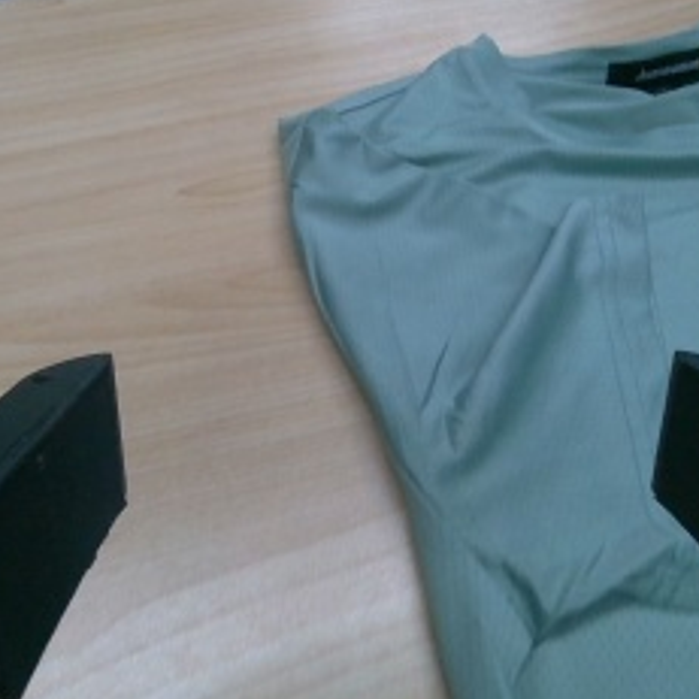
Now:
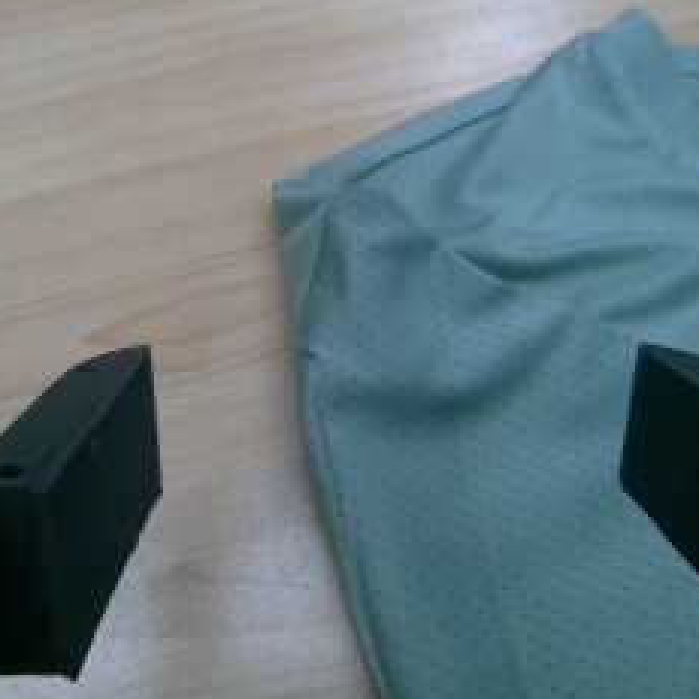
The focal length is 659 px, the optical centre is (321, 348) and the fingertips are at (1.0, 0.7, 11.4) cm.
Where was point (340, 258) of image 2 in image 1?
[310, 143]
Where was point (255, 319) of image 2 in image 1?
[266, 184]
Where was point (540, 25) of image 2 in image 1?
[438, 46]
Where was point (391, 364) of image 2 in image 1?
[335, 189]
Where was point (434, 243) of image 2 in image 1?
[358, 138]
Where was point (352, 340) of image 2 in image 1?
[315, 178]
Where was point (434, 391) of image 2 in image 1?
[354, 202]
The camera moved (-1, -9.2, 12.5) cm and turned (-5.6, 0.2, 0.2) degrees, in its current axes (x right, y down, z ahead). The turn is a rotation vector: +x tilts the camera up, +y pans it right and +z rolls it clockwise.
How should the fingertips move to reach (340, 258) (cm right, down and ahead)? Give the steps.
Same point in image 1: (310, 143)
Lens distortion: small
Without the rotation = (310, 143) rotated by (5.6, -0.2, -0.2) degrees = (306, 70)
Parallax in y = 70 - 258 = -188 px
Pixels from centre = 70 - 348 = -278 px
Depth = (focal length * move down - pixels from centre * move ahead) / parallax = (659 * (-9.2) - (-278) * 12.5) / (-188) = (-6062.8 - (-3475)) / (-188) = -2587.8 / (-188) = 13.8 cm
Right of the camera = (x - centre x) * depth / focal length = (340 - 321) * 13.8 / 659 = 0.4 cm
Down from the camera = (y - centre y) * depth / focal length = (258 - 348) * 13.8 / 659 = -1.9 cm
Offset = (right, down, depth) - fingertips = (0.4, -1.9, 13.8) - (1.0, 0.7, 11.4) = (-0.6, -2.6, 2.4) cm
Between the fingers? no
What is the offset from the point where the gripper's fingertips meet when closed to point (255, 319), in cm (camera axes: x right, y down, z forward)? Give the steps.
Same point in image 1: (266, 184)
Lens distortion: small
Without the rotation = (266, 184) rotated by (5.6, -0.2, -0.2) degrees = (261, 114)
Parallax in y = 114 - 319 = -205 px
Pixels from centre = 114 - 348 = -234 px
Depth = (focal length * move down - pixels from centre * move ahead) / parallax = (659 * (-9.2) - (-234) * 12.5) / (-205) = (-6062.8 - (-2925)) / (-205) = -3137.8 / (-205) = 15.3 cm
Right of the camera = (x - centre x) * depth / focal length = (255 - 321) * 15.3 / 659 = -1.5 cm
Down from the camera = (y - centre y) * depth / focal length = (319 - 348) * 15.3 / 659 = -0.7 cm
Offset = (right, down, depth) - fingertips = (-1.5, -0.7, 15.3) - (1.0, 0.7, 11.4) = (-2.5, -1.4, 3.9) cm
Between the fingers? no
